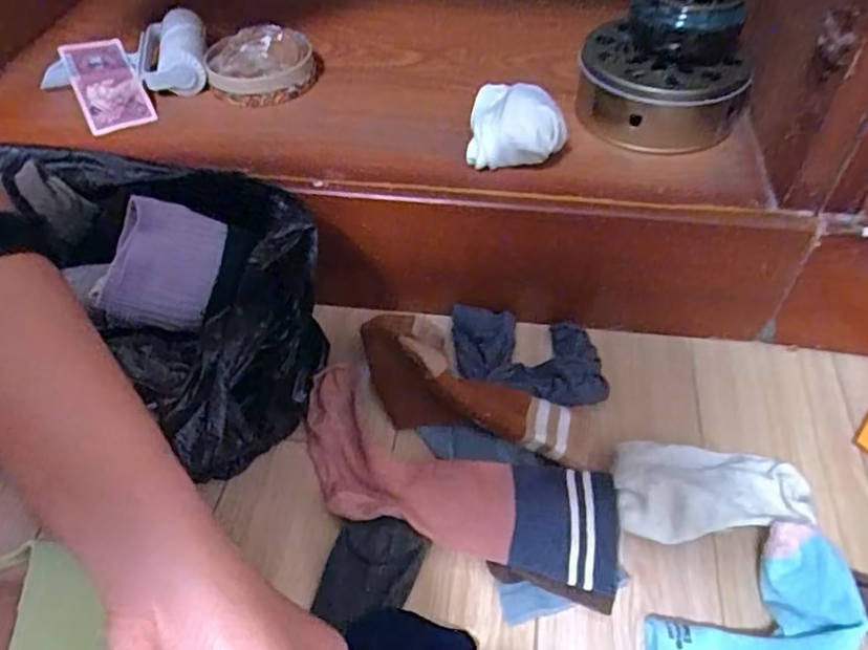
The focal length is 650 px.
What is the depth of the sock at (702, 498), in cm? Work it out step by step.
Edges: (617, 491), (811, 491)
True size: about 14.1 cm
Size in pixels = 811 - 617 = 194 px
Distance from the camera = focal length * true size / size in pixels = 650 * 14.1 / 194 = 47.2 cm
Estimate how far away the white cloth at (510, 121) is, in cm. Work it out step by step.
Edges: (469, 126), (566, 126)
True size: about 8.1 cm
Size in pixels = 566 - 469 = 97 px
Distance from the camera = focal length * true size / size in pixels = 650 * 8.1 / 97 = 54.3 cm
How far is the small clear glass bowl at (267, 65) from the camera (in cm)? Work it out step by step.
Edges: (205, 65), (318, 65)
True size: about 11.1 cm
Size in pixels = 318 - 205 = 113 px
Distance from the camera = focal length * true size / size in pixels = 650 * 11.1 / 113 = 63.8 cm
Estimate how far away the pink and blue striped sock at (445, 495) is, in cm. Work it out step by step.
Edges: (307, 420), (617, 558)
True size: about 25.4 cm
Size in pixels = sqrt((617 - 307)^2 + (558 - 420)^2) = 339 px
Distance from the camera = focal length * true size / size in pixels = 650 * 25.4 / 339 = 48.7 cm
